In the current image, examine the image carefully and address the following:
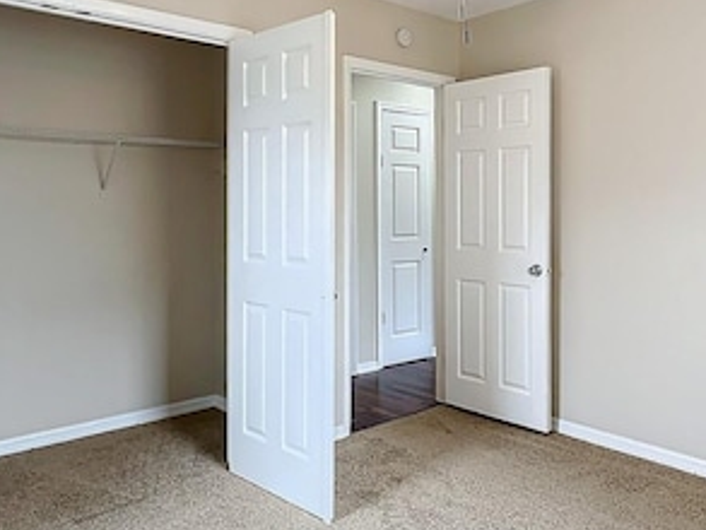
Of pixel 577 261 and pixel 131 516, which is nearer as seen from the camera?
pixel 131 516

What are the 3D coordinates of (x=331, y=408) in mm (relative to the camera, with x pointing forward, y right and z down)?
(2791, -65, 557)

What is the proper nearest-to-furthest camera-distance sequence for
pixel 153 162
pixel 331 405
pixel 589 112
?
pixel 331 405 < pixel 589 112 < pixel 153 162

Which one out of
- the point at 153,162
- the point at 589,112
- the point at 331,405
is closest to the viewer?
the point at 331,405

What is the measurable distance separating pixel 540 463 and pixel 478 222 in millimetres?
1427

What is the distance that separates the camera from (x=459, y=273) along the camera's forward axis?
4234mm

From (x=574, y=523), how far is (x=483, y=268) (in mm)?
1654

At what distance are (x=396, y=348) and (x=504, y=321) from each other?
1.76 m

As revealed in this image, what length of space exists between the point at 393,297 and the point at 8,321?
275cm

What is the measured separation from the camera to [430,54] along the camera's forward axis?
4153 mm

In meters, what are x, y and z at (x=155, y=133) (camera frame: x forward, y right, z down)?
(4.25, -1.17, -0.82)

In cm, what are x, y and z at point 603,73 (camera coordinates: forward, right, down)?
(347, 137, -105)

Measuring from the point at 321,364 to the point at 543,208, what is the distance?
1645 mm

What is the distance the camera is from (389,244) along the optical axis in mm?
5502

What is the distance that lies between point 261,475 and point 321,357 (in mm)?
778

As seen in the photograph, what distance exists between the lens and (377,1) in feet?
12.7

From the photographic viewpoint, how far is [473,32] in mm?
4199

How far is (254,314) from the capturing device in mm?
3217

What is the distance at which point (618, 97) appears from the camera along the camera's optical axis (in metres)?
3.42

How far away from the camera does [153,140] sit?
4.06 metres

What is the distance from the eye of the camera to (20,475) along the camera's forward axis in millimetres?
3548

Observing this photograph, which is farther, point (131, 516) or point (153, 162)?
point (153, 162)

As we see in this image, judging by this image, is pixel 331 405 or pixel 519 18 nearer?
pixel 331 405
